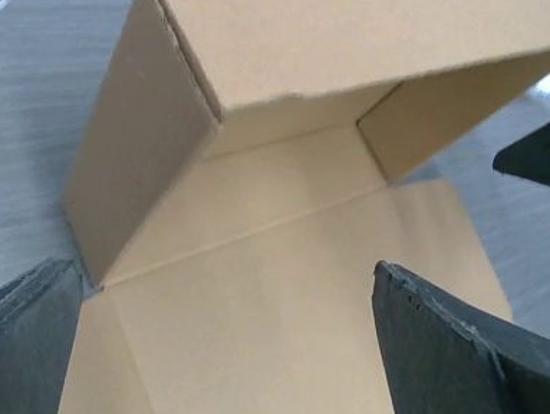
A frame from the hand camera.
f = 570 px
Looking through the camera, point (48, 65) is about 0.35 m away.
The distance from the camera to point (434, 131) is 0.42 m.
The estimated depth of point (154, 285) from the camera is 0.34 m.
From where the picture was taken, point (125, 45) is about 0.21 m away.
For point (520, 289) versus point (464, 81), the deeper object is point (520, 289).
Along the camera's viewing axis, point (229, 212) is 0.38 m out.
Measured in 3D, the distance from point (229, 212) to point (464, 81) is 0.18 m.
